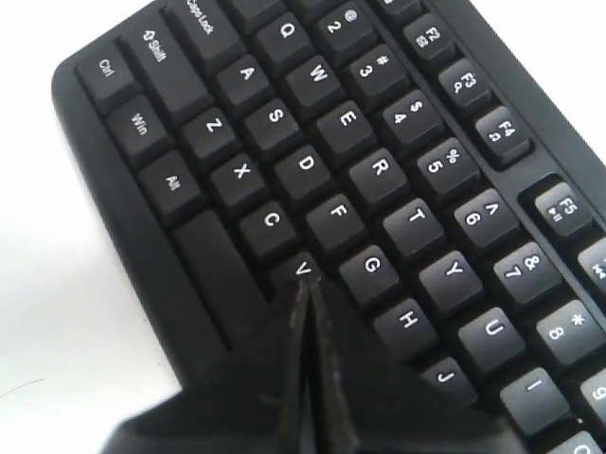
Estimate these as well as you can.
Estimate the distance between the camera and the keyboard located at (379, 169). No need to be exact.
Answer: around 6 inches
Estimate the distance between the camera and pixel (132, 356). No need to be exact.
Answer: around 6 inches
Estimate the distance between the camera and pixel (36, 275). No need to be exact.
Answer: around 7 inches
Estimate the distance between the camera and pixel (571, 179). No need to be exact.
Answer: around 5 inches
